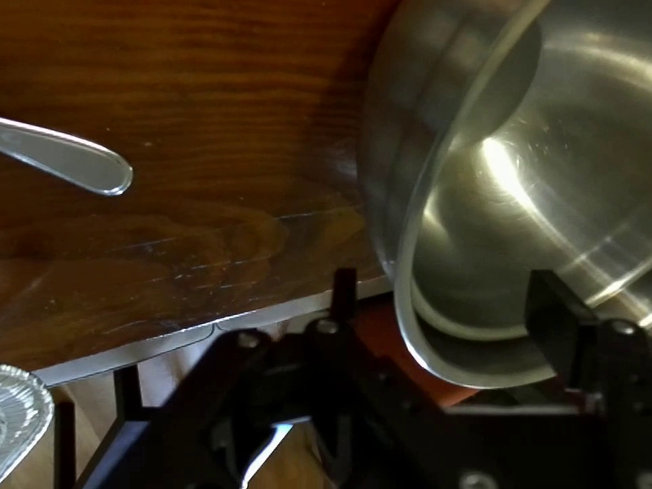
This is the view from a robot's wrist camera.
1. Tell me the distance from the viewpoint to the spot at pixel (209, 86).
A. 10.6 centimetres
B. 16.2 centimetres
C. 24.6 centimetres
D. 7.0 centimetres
C
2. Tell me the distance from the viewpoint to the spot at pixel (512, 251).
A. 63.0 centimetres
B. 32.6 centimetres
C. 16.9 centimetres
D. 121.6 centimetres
B
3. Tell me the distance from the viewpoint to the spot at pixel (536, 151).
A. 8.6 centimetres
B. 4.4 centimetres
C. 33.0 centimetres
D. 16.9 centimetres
C
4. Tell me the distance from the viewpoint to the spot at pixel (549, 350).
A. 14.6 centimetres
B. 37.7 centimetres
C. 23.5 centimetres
A
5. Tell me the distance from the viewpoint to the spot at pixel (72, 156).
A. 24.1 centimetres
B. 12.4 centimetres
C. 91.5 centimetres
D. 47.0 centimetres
A
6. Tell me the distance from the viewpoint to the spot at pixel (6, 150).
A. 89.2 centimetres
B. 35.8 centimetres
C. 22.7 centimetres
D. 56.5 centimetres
C
